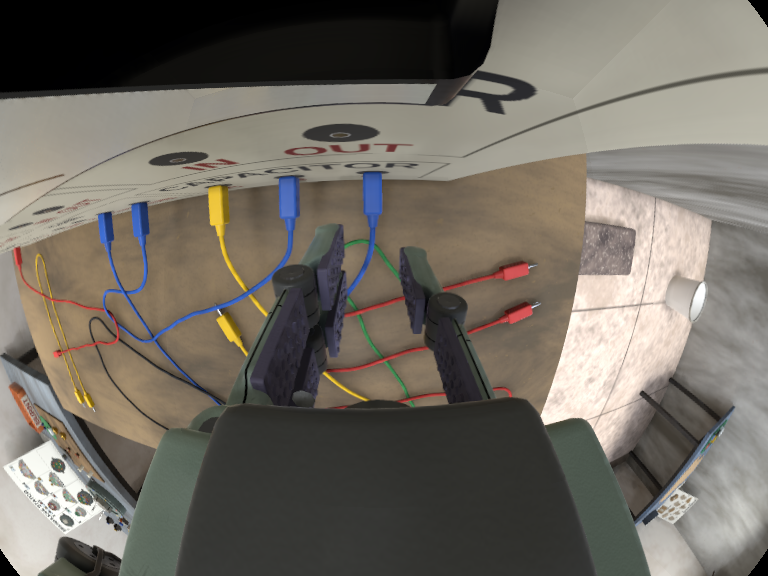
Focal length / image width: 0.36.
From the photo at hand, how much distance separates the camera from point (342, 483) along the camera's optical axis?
17 mm

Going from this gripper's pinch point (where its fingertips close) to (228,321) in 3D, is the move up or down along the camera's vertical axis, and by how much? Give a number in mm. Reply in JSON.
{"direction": "down", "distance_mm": 37}

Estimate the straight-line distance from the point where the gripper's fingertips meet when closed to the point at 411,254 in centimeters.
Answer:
2.2

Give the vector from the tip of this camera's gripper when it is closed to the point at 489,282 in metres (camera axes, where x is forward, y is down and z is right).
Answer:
(0.123, -0.001, 0.106)

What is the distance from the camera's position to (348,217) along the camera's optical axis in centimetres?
23.1

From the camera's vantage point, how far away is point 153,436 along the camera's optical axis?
1.012 feet

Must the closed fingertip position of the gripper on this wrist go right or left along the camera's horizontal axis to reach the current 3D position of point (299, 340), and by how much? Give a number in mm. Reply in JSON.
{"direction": "left", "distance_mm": 20}

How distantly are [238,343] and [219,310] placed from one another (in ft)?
0.125

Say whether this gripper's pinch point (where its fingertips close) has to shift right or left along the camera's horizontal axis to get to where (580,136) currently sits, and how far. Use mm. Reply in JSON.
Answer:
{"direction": "right", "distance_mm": 54}

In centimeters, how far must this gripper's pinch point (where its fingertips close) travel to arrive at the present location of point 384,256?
11.0

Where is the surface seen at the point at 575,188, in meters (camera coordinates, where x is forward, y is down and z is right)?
(0.230, -0.103, 0.198)

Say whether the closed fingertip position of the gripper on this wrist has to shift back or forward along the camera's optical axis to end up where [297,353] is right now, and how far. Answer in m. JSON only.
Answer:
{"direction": "back", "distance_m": 0.055}

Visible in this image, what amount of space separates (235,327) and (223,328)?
1.3cm

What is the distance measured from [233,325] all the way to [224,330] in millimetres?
11

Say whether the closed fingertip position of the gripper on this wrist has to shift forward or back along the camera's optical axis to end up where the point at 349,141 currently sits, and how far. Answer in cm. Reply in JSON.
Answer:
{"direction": "back", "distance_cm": 5.3}

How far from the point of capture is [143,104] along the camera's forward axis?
1.0 cm

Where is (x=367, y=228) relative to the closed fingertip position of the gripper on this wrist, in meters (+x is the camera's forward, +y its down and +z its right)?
(0.102, -0.047, -0.009)

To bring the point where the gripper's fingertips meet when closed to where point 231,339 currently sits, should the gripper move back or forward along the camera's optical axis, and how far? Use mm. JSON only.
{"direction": "forward", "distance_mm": 113}

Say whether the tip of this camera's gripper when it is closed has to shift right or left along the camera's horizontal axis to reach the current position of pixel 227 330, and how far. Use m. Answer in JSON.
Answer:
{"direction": "left", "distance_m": 0.148}

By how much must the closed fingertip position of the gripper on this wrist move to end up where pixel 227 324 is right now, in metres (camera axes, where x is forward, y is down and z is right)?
(0.109, 0.039, -0.147)
